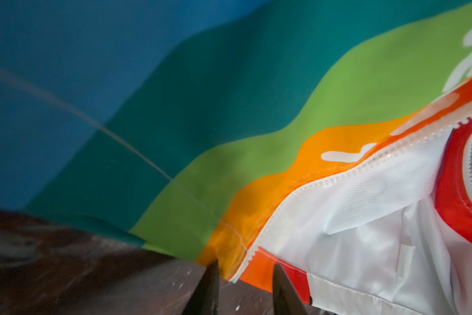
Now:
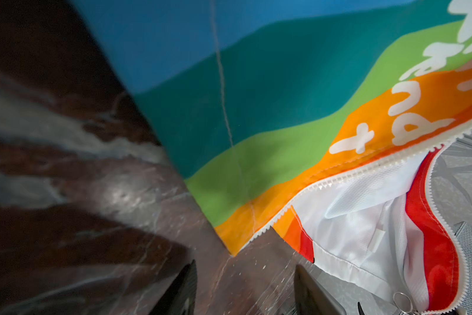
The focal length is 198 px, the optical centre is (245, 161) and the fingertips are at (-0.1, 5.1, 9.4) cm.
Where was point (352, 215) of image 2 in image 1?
[364, 229]
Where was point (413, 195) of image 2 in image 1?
[448, 196]
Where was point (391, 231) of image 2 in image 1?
[425, 246]
